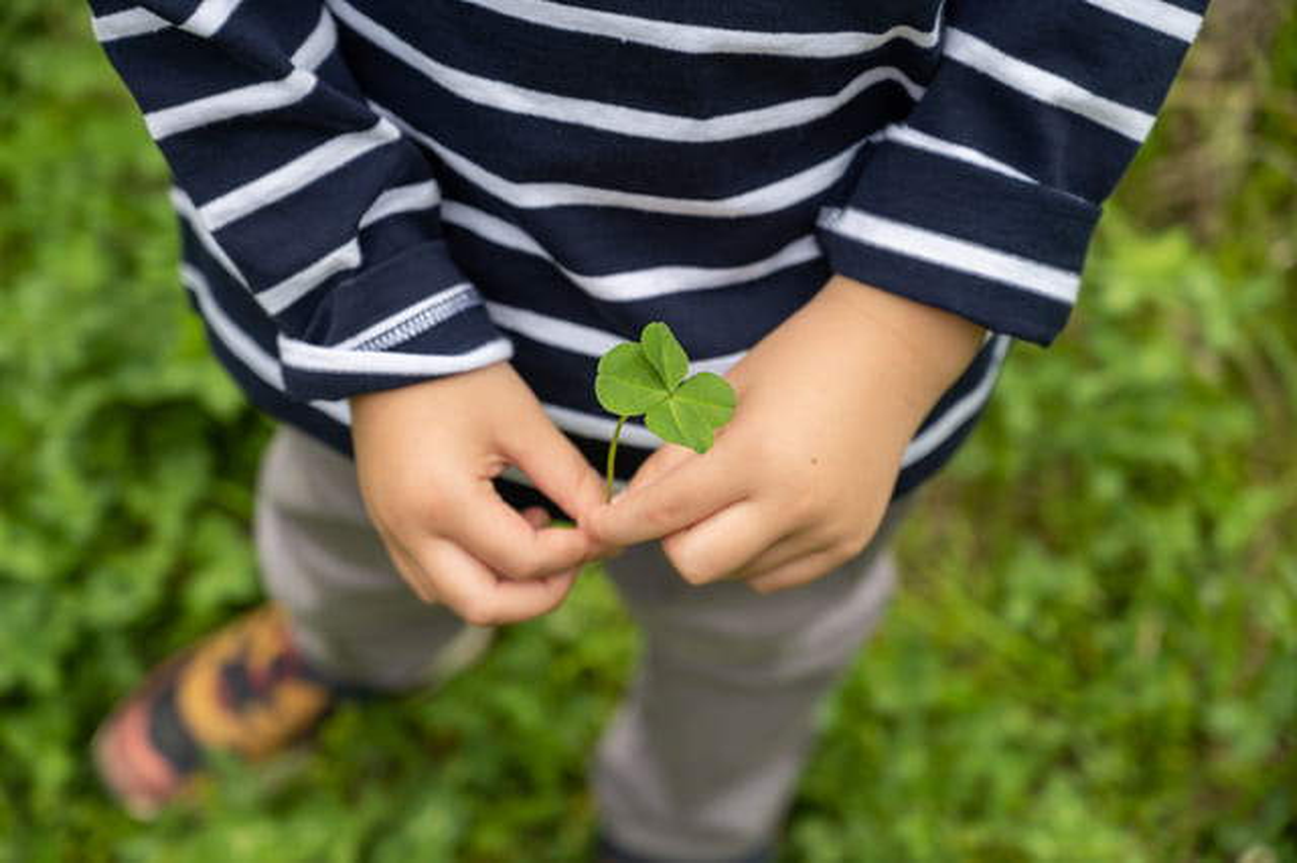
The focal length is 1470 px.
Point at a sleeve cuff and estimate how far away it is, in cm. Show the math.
Position in the image: (963, 240)
Opposite edges: (825, 209), (1079, 274)
Size in pixels = sqrt((1079 - 825)^2 + (274 - 209)^2) = 262 px
Actual size ≈ 8.0 cm
Distance = focal length * actual size / size in pixels = 1470 * 8.0 / 262 = 44.9 cm
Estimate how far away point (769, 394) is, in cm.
45.0
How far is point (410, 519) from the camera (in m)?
0.458
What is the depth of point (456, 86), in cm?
44.9
